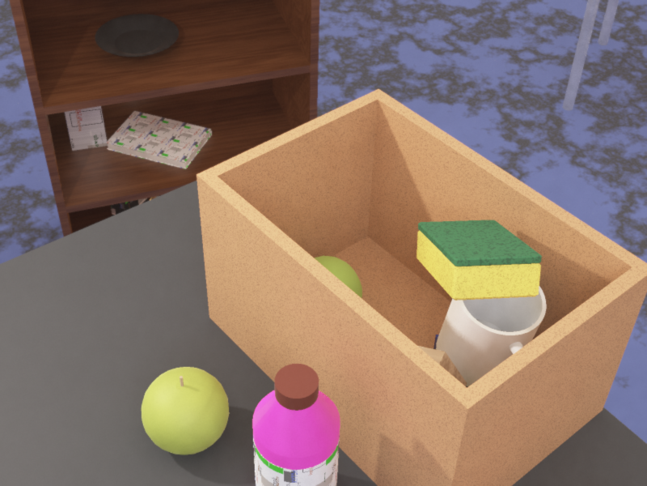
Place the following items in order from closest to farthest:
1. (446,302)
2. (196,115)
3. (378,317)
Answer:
(378,317)
(446,302)
(196,115)

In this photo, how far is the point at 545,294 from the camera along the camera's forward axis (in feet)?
2.511

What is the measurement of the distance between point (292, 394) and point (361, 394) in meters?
0.087

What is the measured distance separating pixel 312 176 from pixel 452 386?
295mm

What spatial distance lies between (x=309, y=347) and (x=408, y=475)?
123mm

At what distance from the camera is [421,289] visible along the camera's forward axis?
2.914ft

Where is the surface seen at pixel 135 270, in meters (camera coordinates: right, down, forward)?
(-0.184, 0.027, 0.903)

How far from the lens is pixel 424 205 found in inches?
33.16

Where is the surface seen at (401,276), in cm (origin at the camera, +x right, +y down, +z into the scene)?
(7.6, 3.3, 90.1)

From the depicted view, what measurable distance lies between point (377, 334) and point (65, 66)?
1263mm

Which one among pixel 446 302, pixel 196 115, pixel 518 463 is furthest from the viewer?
pixel 196 115

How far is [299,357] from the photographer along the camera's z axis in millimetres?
742

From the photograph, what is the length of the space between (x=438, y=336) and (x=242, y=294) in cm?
17.1

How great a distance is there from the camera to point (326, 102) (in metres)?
2.476

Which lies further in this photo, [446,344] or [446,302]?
[446,302]

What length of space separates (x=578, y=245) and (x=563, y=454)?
0.584 feet

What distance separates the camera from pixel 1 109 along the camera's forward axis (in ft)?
7.931

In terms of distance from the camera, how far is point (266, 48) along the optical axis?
177.4 centimetres

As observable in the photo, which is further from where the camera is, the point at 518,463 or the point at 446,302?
the point at 446,302

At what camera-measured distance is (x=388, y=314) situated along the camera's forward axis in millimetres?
863

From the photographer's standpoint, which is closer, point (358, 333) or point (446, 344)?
point (358, 333)

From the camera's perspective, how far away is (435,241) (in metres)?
0.692

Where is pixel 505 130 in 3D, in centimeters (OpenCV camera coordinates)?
(47.4, -29.4, 240.3)
